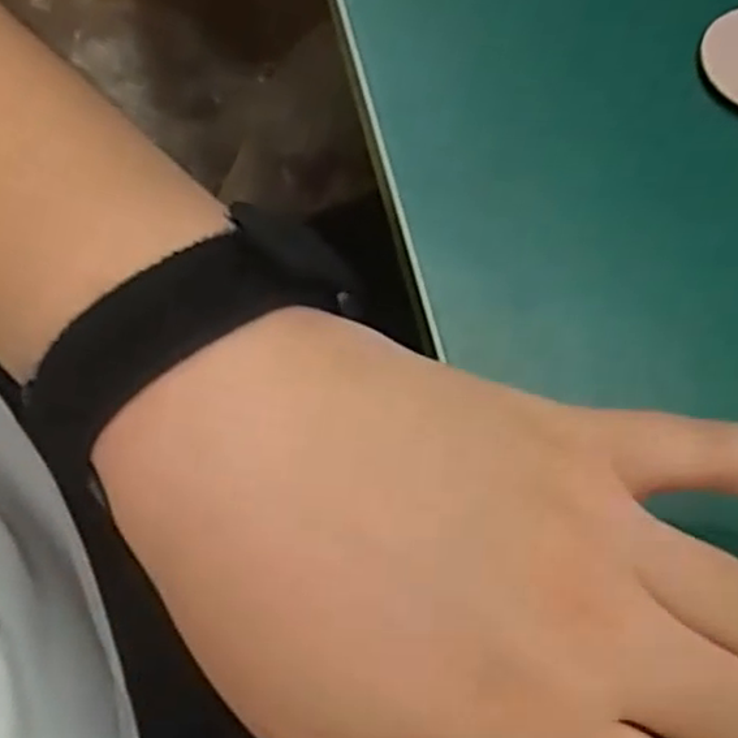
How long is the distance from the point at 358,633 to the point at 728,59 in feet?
0.73

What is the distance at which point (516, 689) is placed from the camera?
0.16m

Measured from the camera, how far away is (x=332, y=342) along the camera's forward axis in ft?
0.59

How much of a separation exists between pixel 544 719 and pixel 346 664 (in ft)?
0.12

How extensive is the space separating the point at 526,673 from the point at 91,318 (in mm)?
105

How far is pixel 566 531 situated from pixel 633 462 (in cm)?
2.7

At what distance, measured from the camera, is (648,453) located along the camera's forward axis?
187 millimetres

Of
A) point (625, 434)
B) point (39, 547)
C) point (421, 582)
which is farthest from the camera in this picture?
point (39, 547)

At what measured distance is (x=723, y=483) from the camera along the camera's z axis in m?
0.19

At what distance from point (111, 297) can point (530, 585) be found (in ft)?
0.32

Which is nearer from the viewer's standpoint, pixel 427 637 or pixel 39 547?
pixel 427 637

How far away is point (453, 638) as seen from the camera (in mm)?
160

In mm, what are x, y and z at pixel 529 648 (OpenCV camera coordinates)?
(29, 51, 160)

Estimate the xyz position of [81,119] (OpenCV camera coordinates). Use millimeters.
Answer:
(-71, -62, 224)

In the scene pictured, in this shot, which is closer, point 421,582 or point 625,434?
point 421,582

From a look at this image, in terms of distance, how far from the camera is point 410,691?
163mm

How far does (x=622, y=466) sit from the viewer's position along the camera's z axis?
0.19 meters

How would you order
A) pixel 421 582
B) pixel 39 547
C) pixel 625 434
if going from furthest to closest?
1. pixel 39 547
2. pixel 625 434
3. pixel 421 582

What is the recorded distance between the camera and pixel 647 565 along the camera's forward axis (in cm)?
17.5

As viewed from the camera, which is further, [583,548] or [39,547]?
[39,547]

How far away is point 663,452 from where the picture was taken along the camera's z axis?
18.7 cm

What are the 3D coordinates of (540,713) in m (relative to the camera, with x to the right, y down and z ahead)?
(0.031, 0.063, 0.159)
